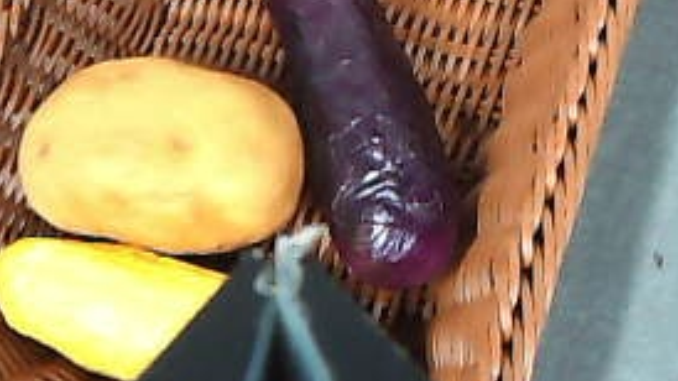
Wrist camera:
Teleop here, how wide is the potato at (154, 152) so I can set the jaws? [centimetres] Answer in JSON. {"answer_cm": 5.6}
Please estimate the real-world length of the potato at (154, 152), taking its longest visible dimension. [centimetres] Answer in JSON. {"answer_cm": 8.7}
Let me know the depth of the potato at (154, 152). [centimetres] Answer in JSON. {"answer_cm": 32.4}
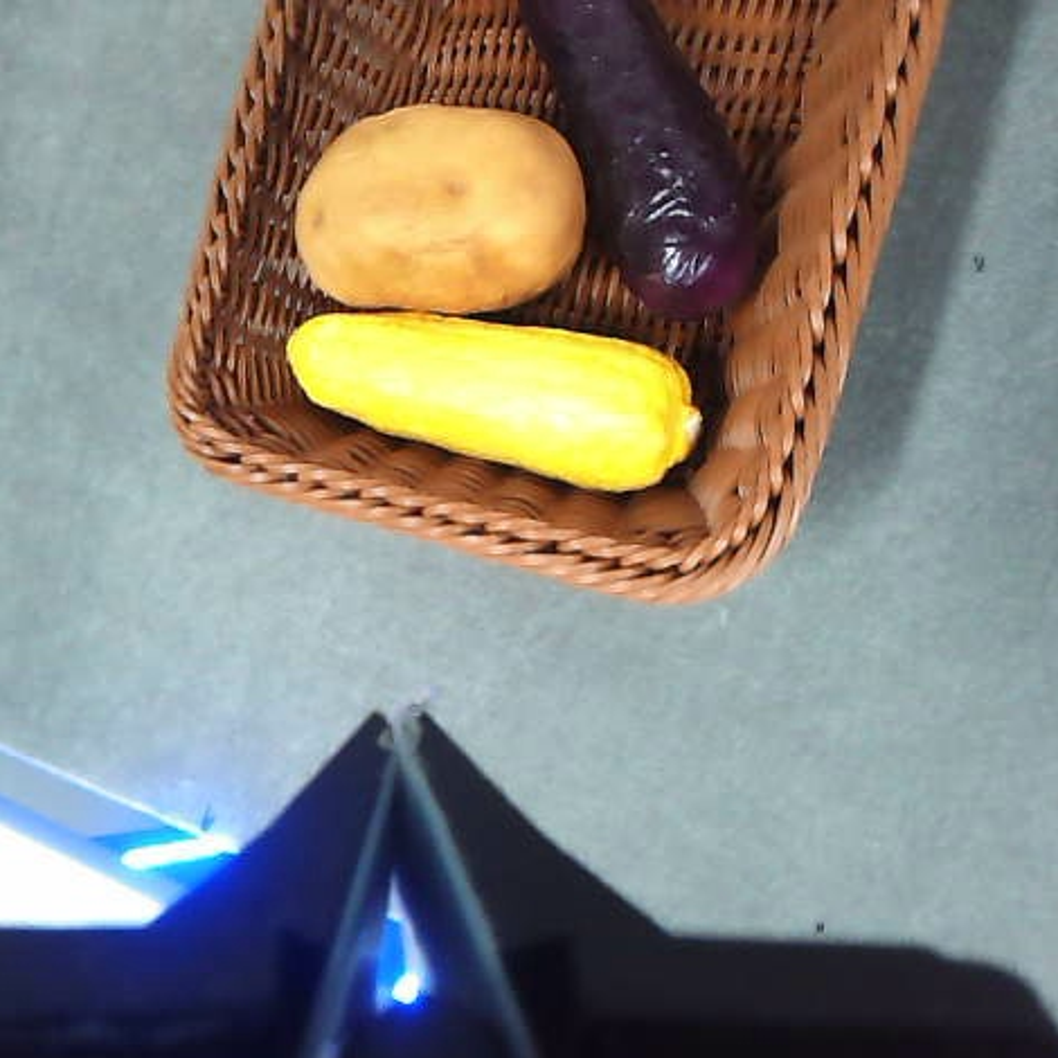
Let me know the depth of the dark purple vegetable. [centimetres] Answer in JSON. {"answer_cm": 28.0}
